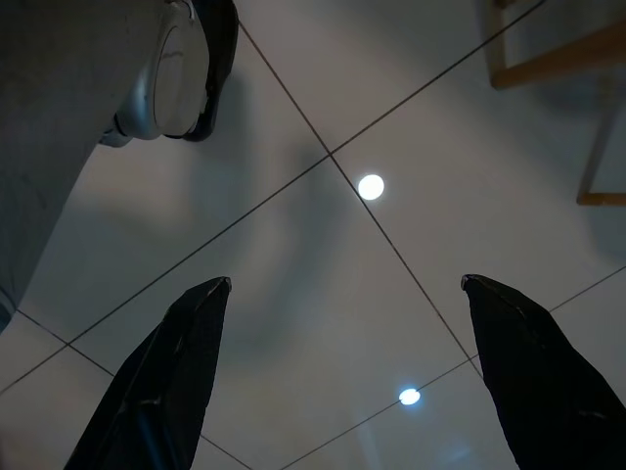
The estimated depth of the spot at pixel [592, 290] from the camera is 0.784 m.
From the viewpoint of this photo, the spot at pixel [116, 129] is 0.229 m away.
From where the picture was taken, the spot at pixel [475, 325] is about 0.110 m away.
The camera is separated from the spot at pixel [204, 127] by 0.558 m.
